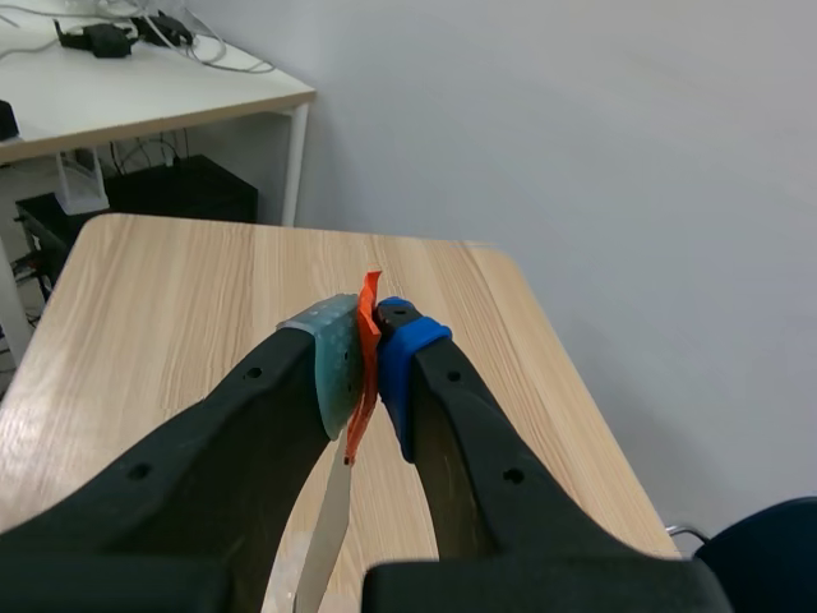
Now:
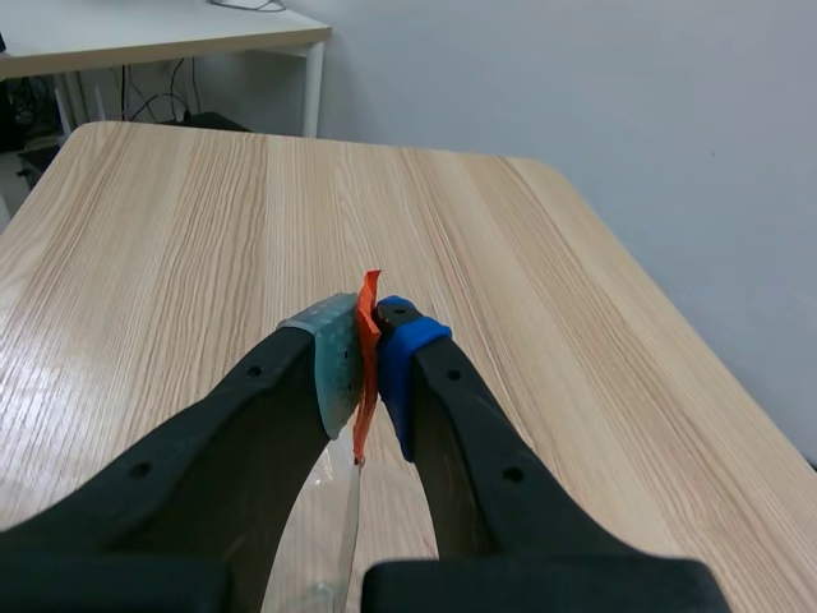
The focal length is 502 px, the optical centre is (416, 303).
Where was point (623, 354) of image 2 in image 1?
[542, 443]
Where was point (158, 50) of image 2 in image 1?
[156, 124]
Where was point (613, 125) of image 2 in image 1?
[564, 204]
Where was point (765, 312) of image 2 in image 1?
[690, 374]
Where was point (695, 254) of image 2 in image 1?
[632, 321]
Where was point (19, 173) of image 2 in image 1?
[17, 219]
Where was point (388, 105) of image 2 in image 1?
[366, 163]
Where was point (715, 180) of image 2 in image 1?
[649, 260]
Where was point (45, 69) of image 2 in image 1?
[50, 149]
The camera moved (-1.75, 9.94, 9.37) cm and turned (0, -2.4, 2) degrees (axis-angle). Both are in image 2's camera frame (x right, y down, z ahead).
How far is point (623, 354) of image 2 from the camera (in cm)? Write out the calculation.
Match in image 1: (542, 443)
Lens distortion: small
Corrected for the turn = (542, 443) rotated by (0, 2.4, -2) degrees = (569, 440)
Shift in y = 440 - 354 = 86 px
Pixels from centre = 440 - 303 = 137 px
Depth = (focal length · move down - pixels from centre · move ahead) / shift = (502 · 9.94 - 137 · 9.37) / 86 = (4989.88 - 1283.69) / 86 = 3706.19 / 86 = 43.1 cm
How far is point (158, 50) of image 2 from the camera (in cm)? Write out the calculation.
Match in image 1: (156, 124)
Lens distortion: small
Corrected for the turn = (156, 124) rotated by (0, 2.4, -2) degrees = (176, 136)
Shift in y = 136 - 50 = 86 px
Pixels from centre = 136 - 303 = -167 px
Depth = (focal length · move down - pixels from centre · move ahead) / shift = (502 · 9.94 - (-167) · 9.37) / 86 = (4989.88 - (-1564.79)) / 86 = 6554.67 / 86 = 76.2 cm
